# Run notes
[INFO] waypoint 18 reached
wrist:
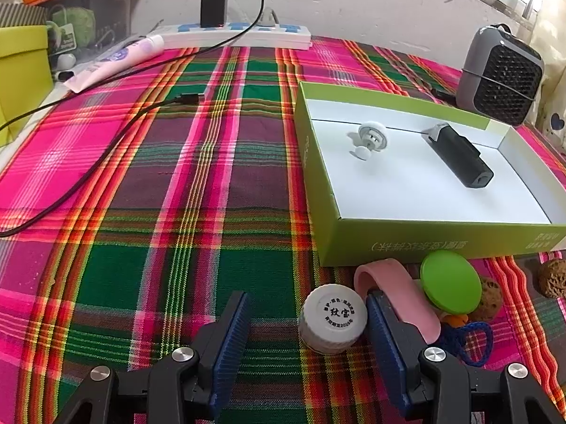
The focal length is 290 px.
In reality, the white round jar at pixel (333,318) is 2.6 cm wide.
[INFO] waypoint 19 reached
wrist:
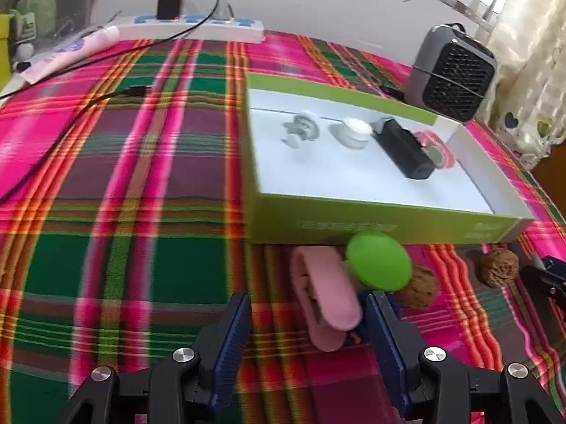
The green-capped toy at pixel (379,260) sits 12.9 cm from the camera.
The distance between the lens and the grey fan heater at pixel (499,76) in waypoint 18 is 26.7 cm.
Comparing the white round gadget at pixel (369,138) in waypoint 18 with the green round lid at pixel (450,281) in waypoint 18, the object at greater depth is the white round gadget.
